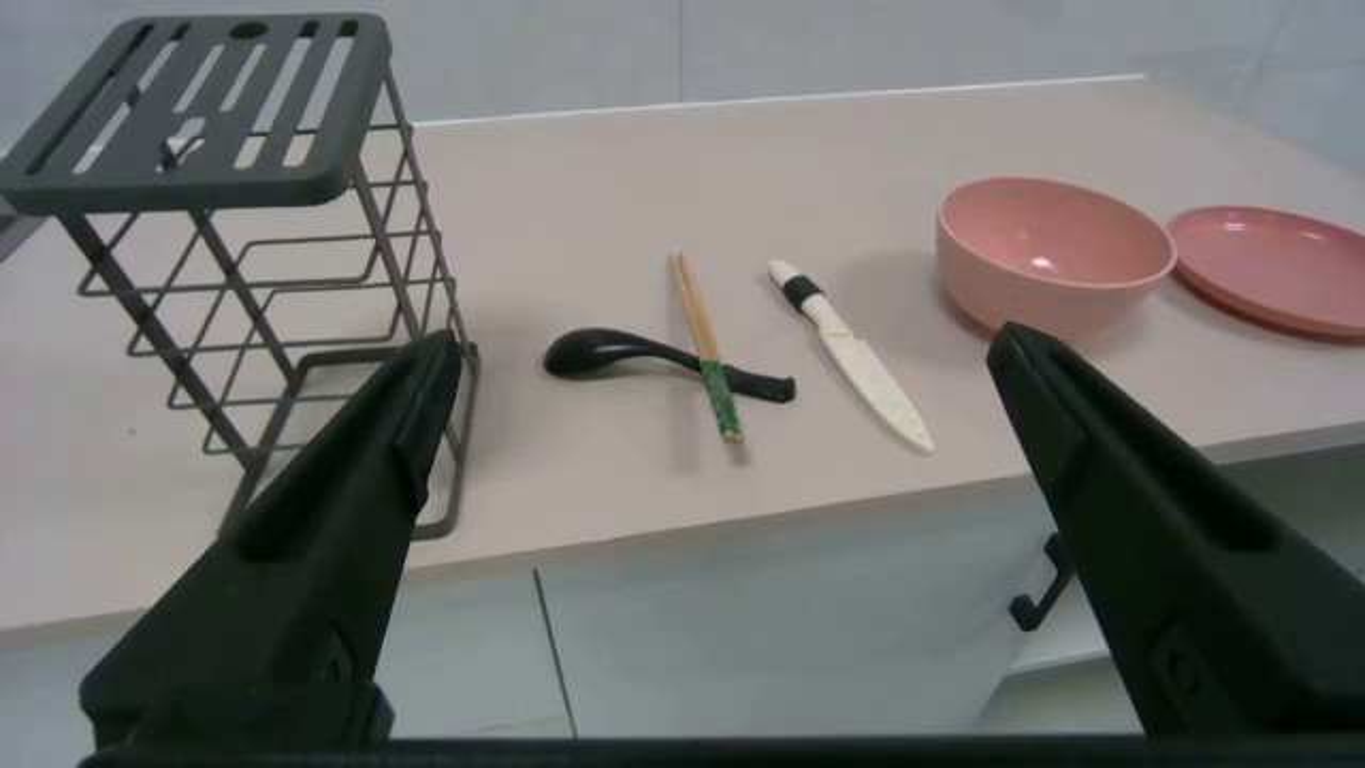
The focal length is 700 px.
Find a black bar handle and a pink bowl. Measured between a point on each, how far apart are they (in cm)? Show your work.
Black bar handle: pixel (1031, 611), depth ≈ 53.1 cm
Pink bowl: pixel (1054, 254), depth ≈ 52.7 cm
Gap in the image plane ≈ 27.2 cm
Depth gap = 53.1 - 52.7 = 0.4 cm
Total distance = √(gap in the image plane² + depth gap²) = √(27.2² + 0.4²) = 27.2 cm
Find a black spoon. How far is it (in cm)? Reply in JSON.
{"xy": [585, 350], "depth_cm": 45.2}
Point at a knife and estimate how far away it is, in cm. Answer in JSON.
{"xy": [849, 353], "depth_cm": 46.7}
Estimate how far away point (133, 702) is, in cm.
6.3
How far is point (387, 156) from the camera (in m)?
0.725
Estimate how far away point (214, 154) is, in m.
0.248
